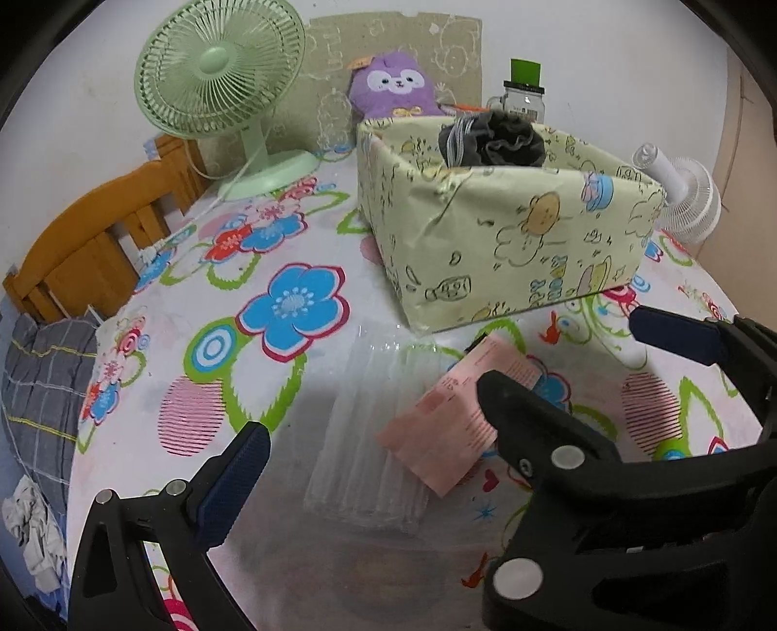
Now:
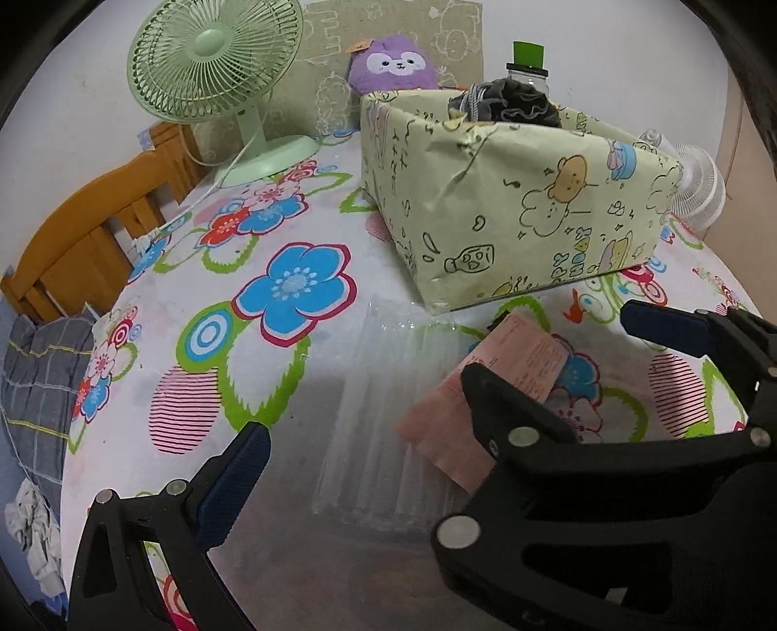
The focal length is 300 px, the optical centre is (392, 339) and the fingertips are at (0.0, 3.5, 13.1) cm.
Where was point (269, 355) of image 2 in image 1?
[270, 369]
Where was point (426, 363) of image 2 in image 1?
[408, 381]
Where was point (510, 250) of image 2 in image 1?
[486, 280]
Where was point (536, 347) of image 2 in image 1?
[510, 368]
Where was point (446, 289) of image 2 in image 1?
[428, 314]
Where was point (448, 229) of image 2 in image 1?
[428, 264]
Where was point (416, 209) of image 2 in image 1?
[400, 245]
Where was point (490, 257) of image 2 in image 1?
[467, 287]
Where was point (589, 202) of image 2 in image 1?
[564, 233]
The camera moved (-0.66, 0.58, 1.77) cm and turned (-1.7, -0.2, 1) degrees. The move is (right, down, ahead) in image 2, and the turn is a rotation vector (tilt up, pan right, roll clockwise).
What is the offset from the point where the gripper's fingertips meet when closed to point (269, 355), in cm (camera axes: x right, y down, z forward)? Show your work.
Match in image 1: (270, 369)
Lens distortion: small
Corrected for the turn = (270, 369) rotated by (1.7, 0.2, -1) degrees = (272, 362)
Disparity in y = 362 - 355 = 7 px, too small to triangulate
Depth by eye ≈ 15.3 cm
Right of the camera ≈ -6.6 cm
Down from the camera ≈ 0.9 cm
From the fingertips = (right, down, depth) - fingertips = (-6.6, 0.9, 15.3) - (0.0, 3.5, 13.1) = (-6.6, -2.6, 2.2) cm
Between the fingers? no
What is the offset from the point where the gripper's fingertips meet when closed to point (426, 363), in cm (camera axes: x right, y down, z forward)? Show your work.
Match in image 1: (408, 381)
Lens distortion: small
Corrected for the turn = (408, 381) rotated by (1.7, 0.2, -1) degrees = (410, 372)
Disparity in x = 410 - 426 = -16 px
Pixels from centre = 410 - 392 = 18 px
Depth = (focal length × move right - pixels from centre × move ahead) / disparity = (300 × (-0.66) - 18 × 1.77) / (-16) = (-198 - 31.86) / (-16) = -229.86 / (-16) = 14.4 cm
Right of the camera = (x - centre x) × depth / focal length = (426 - 392) × 14.4 / 300 = 1.6 cm
Down from the camera = (y - centre y) × depth / focal length = (363 - 339) × 14.4 / 300 = 1.2 cm
From the fingertips = (right, down, depth) - fingertips = (1.6, 1.2, 14.4) - (0.0, 3.5, 13.1) = (1.6, -2.3, 1.3) cm
Between the fingers? no
